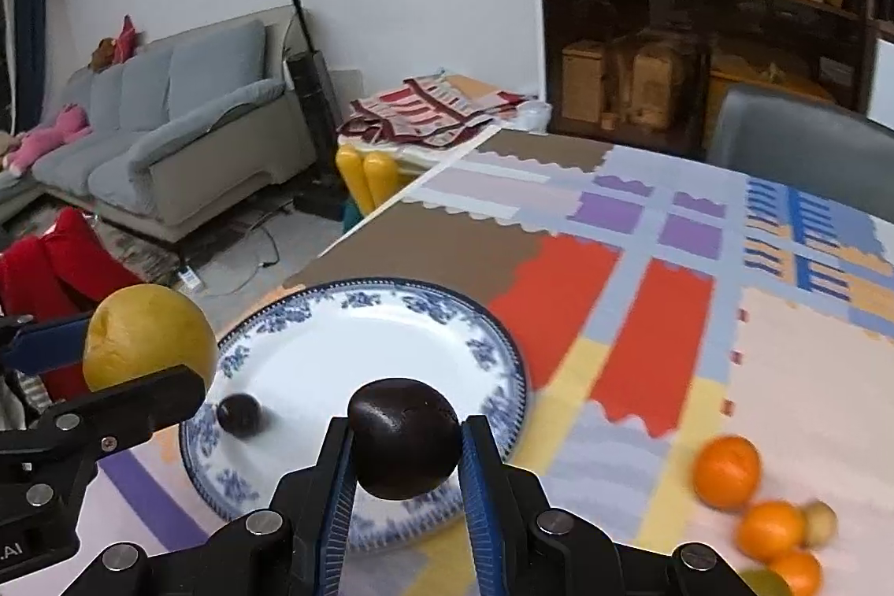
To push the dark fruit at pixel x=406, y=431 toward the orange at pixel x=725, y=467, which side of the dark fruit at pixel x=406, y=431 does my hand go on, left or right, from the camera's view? left
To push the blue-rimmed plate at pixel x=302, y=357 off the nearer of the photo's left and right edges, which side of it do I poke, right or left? right
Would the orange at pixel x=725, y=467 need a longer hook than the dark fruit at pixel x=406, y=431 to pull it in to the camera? yes
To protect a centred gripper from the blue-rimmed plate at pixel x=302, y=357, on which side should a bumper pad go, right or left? left
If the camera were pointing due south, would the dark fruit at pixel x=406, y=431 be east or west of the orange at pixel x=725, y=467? east
